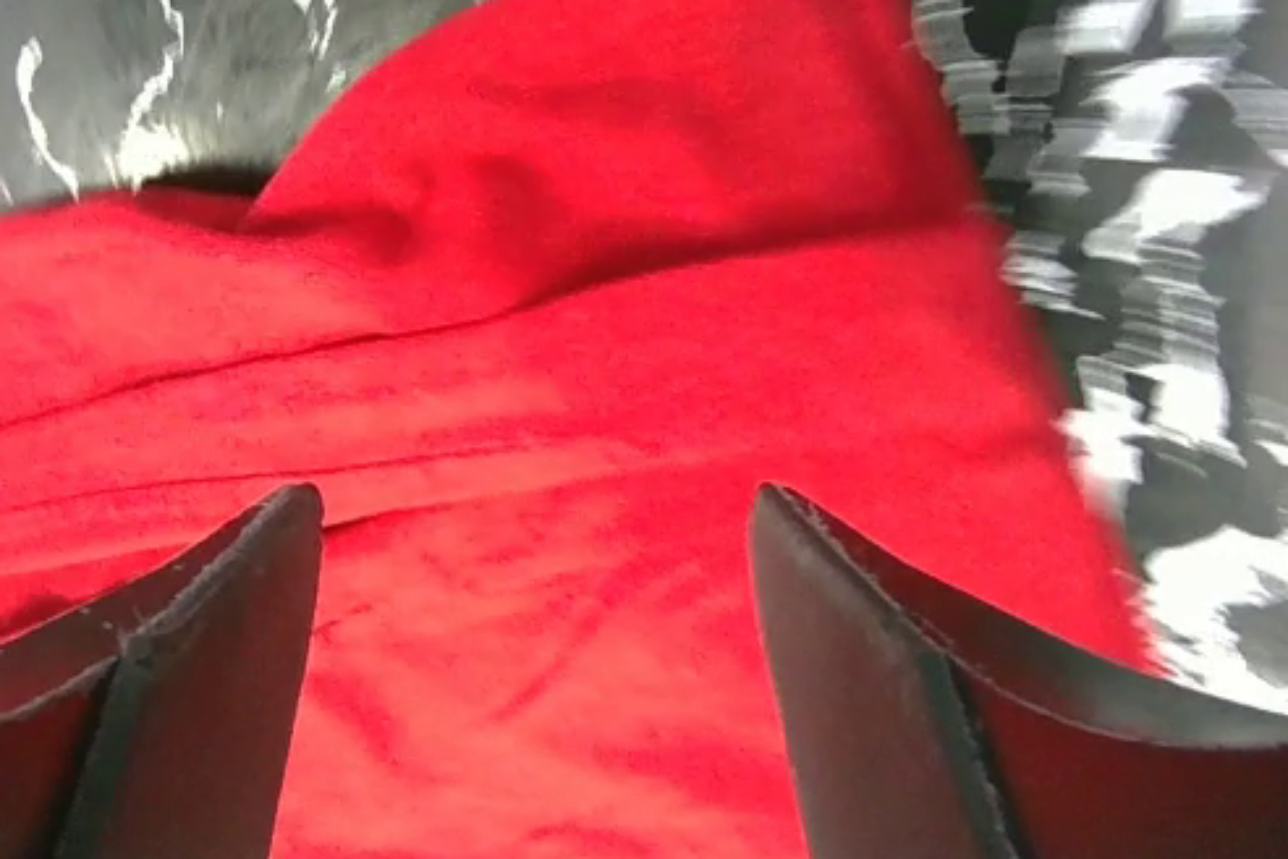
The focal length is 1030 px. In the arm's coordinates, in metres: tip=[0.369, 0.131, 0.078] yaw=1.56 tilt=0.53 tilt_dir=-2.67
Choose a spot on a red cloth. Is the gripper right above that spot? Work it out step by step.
Red cloth: at (629, 257)
Spot straight below the gripper: (615, 355)
Offset right in the picture ≈ 0.002 m
Offset up in the picture ≈ 0.019 m
Picture right, in the arm's axes = (cos(yaw), sin(yaw)) = (cos(1.56), sin(1.56)) = (0.011, 1.000)
Picture up, in the arm's axes = (-sin(yaw), cos(yaw)) = (-1.000, 0.011)
Move = offset right · picture right + offset up · picture up = 0.002 · (0.011, 1.000) + 0.019 · (-1.000, 0.011) = (-0.019, 0.002) m
Goal = tip + move = (0.369, 0.131) + (-0.019, 0.002) = (0.350, 0.133) m
Distance to move = √((-0.019)² + 0.002²) = 0.019 m
Lined up (within 0.02 m)? 0.019 < 0.02, so yes
